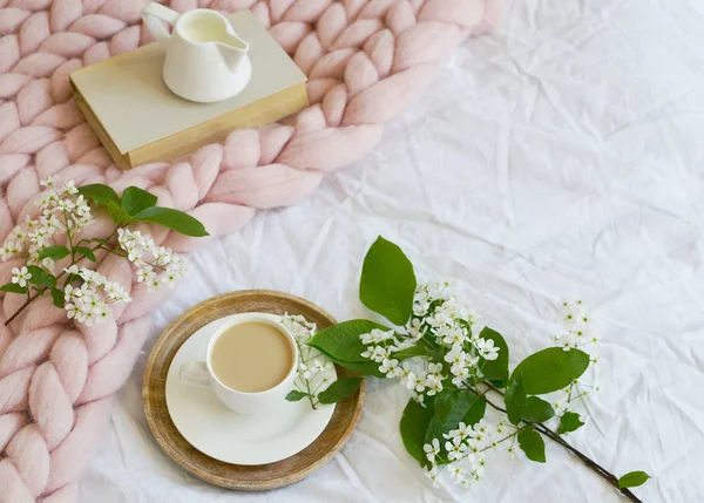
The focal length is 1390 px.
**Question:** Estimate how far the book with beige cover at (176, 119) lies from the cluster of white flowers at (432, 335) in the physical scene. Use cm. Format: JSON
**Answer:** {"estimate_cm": 32.7}

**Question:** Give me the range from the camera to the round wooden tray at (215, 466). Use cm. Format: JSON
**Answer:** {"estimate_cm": 118.6}

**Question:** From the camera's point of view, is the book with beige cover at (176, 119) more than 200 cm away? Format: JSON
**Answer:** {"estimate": false}

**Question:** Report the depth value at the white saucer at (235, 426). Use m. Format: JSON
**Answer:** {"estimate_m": 1.199}

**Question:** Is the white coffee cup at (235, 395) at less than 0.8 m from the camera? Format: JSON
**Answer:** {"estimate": false}

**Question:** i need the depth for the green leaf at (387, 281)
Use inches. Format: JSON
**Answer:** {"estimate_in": 49.6}

